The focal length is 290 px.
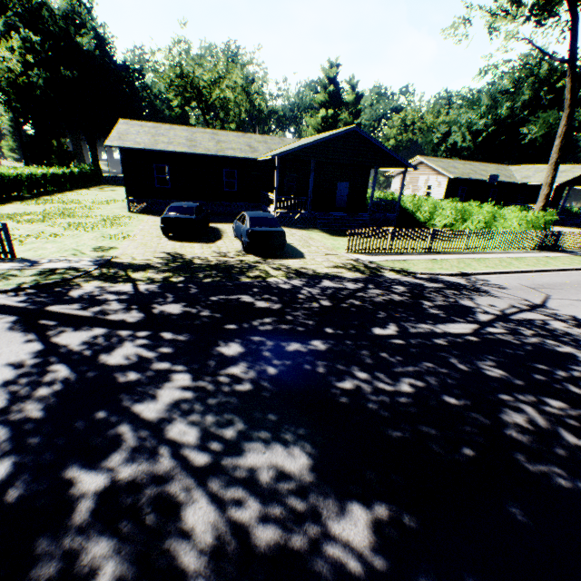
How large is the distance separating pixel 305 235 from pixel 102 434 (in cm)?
1560

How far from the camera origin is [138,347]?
5.81 metres

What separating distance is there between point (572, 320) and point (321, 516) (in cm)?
968

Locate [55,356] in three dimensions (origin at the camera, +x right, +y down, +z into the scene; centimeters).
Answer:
(-434, 122, 537)

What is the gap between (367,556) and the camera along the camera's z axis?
285 centimetres

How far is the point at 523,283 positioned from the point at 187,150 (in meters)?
21.3

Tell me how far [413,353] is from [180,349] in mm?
4901

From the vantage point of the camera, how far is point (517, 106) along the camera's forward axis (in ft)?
158

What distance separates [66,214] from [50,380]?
1867 cm

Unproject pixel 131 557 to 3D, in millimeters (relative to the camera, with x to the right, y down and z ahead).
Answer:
(-1488, 2497, 2713)

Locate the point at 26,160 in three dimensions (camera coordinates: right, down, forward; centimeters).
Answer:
(-5260, -2598, 5794)

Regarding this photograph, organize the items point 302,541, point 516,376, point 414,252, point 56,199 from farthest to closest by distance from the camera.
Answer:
point 56,199 > point 414,252 > point 516,376 > point 302,541

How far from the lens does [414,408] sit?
4.75 m

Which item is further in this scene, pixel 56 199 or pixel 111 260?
pixel 56 199

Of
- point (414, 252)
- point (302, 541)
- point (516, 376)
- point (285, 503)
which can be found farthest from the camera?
point (414, 252)

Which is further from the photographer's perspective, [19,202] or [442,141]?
[442,141]

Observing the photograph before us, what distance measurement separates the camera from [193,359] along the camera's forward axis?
18.2 feet

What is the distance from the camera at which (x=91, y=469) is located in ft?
11.3

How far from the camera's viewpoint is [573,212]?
42.4 metres

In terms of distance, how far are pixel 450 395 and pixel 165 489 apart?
4.63 meters

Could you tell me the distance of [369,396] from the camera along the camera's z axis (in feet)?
16.3

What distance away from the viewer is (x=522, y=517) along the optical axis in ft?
10.8

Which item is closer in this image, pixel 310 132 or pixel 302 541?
pixel 302 541
